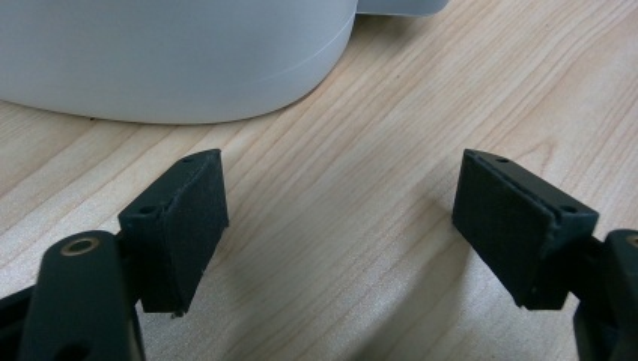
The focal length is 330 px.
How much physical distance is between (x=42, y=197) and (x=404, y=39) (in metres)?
0.143

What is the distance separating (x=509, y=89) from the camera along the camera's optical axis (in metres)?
0.125

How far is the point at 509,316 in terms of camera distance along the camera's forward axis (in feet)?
0.296

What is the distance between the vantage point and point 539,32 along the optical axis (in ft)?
0.456

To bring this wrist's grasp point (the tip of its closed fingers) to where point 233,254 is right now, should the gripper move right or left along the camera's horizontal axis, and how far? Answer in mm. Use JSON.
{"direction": "left", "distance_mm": 35}

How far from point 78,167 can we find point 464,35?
0.510 feet

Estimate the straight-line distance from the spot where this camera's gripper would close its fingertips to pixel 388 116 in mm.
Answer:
34

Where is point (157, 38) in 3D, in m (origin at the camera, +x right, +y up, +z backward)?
(-0.040, 0.035, -0.080)

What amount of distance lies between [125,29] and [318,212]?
0.070m

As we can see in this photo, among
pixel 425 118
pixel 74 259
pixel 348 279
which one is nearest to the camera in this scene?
pixel 74 259

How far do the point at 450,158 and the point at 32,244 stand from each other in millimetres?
135

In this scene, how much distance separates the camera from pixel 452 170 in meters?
0.110

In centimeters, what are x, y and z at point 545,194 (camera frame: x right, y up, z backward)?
(4.2, -0.3, -6.0)

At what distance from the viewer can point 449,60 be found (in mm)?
131

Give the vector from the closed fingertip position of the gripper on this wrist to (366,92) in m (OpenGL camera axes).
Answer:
(0.008, 0.040, -0.010)

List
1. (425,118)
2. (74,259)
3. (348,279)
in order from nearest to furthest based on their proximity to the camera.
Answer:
(74,259), (348,279), (425,118)

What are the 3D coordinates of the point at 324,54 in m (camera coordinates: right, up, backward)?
(0.002, 0.040, -0.105)

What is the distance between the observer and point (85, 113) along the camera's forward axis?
0.109 metres

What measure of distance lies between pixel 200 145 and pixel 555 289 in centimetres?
10.5

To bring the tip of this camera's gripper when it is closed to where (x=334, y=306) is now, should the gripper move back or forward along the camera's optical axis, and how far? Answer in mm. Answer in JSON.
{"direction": "back", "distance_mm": 22}

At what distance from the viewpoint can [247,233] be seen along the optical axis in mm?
99

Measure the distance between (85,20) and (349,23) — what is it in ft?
0.248

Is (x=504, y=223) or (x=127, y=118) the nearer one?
(x=504, y=223)

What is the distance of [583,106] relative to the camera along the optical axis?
122mm

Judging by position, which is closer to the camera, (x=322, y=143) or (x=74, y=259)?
(x=74, y=259)

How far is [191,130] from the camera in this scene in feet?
0.376

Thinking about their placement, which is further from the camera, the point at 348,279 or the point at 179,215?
the point at 348,279
